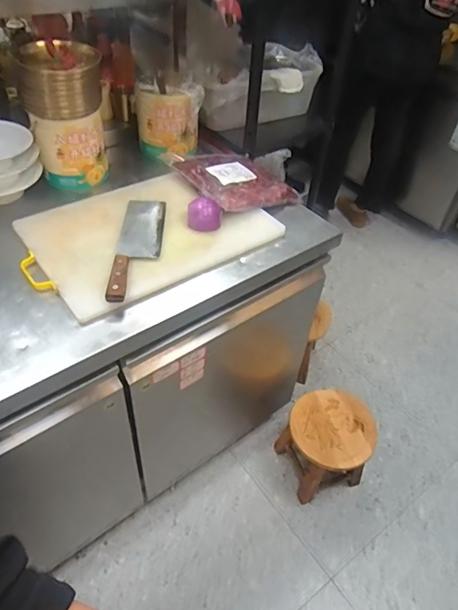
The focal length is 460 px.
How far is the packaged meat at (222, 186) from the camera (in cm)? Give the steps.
Edge pixels: (162, 156), (298, 200)
True size ≈ 33.8 cm
Size in pixels = √((298 − 162)² + (200 − 156)²) = 143 px
Depth = focal length × true size ÷ size in pixels = 460 × 33.8 ÷ 143 = 108.7 cm
